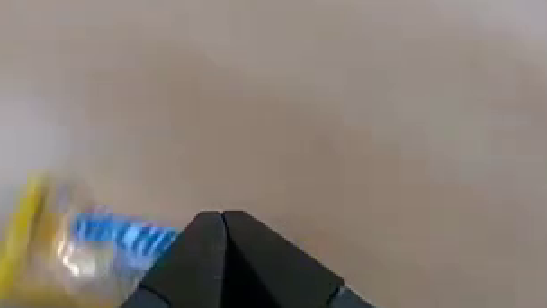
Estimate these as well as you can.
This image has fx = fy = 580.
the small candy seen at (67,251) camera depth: 11.9cm
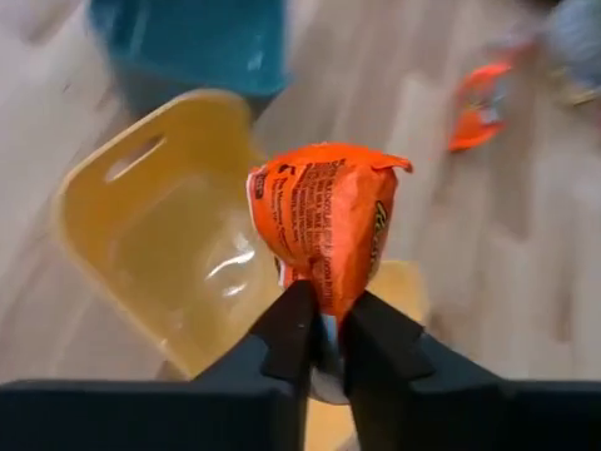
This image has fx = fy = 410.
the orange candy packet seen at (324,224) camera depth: 9.0cm
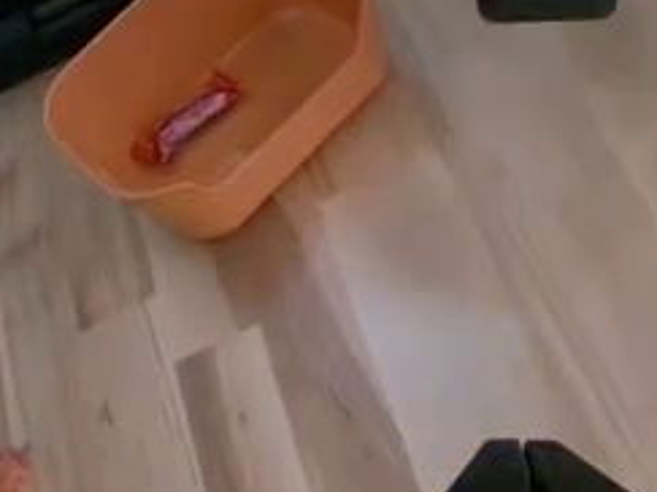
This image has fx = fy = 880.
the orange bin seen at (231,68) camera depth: 48.1cm
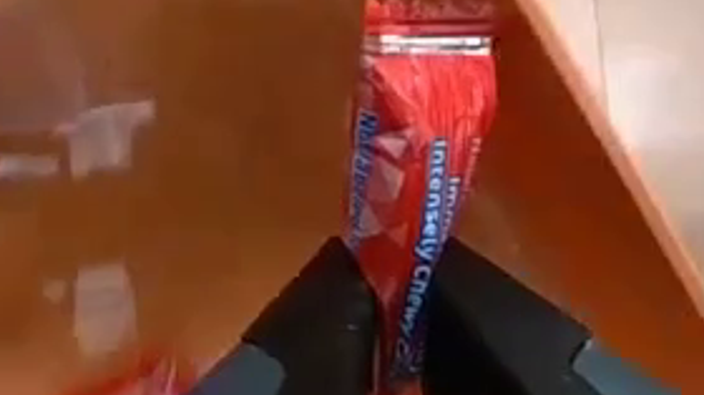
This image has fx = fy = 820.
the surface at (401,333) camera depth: 9.2cm
